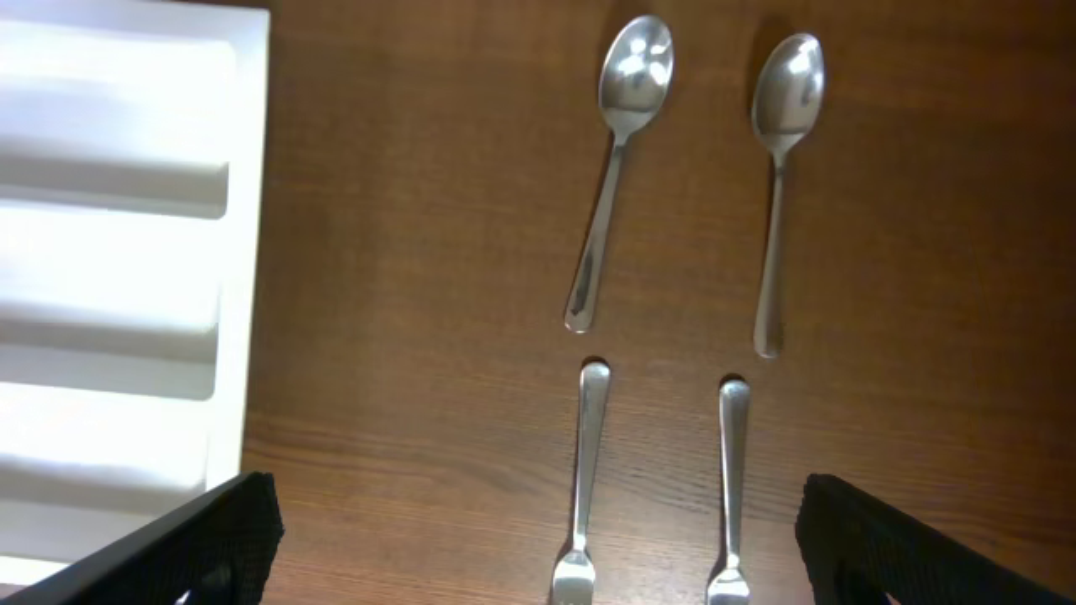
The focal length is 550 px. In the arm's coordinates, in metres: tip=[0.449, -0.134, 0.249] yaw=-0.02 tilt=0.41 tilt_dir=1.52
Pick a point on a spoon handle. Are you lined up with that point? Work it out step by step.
Spoon handle: pixel (584, 286)
Spot straight below the gripper: (529, 348)
Error right in the image ≈ 0.034 m
Error up in the image ≈ 0.040 m
Image right, in the arm's axes = (cos(yaw), sin(yaw)) = (cos(-0.02), sin(-0.02)) = (1.000, -0.020)
Image up, in the arm's axes = (-sin(yaw), cos(yaw)) = (0.020, 1.000)
Move = error right × image right + error up × image up = 0.034 × (1.000, -0.020) + 0.040 × (0.020, 1.000) = (0.035, 0.039) m
Goal = tip + move = (0.449, -0.134) + (0.035, 0.039) = (0.484, -0.095) m
Distance to move = √(0.035² + 0.039²) = 0.052 m
Lined up (within 0.02 m)? 0.052 ≥ 0.02, so no
